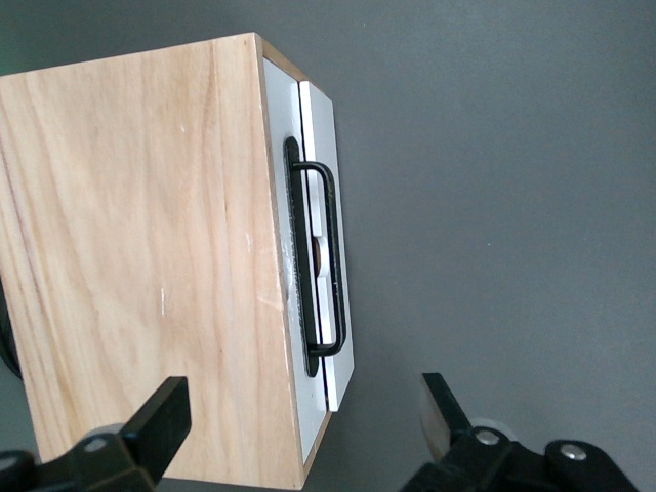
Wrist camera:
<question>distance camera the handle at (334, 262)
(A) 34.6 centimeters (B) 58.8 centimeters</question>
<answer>(A)</answer>
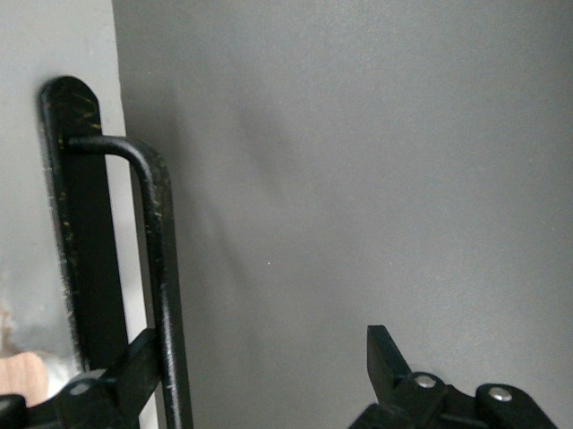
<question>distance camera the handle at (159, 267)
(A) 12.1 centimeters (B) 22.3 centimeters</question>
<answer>(A)</answer>
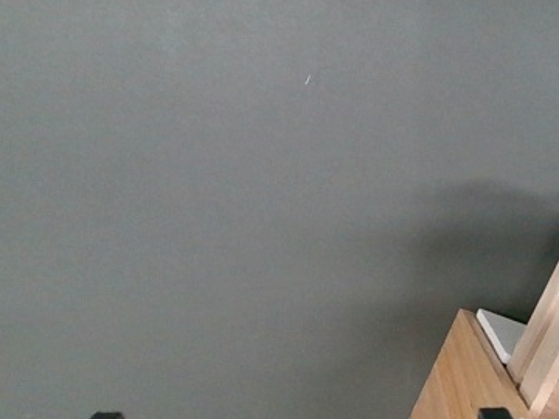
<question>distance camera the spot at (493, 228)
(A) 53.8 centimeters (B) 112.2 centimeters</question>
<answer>(A)</answer>
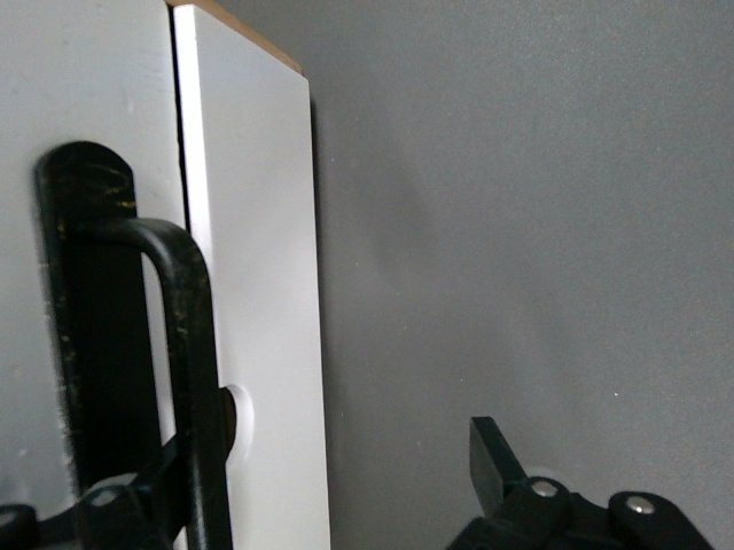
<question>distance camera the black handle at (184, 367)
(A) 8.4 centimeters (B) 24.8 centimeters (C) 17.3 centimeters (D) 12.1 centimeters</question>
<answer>(D)</answer>
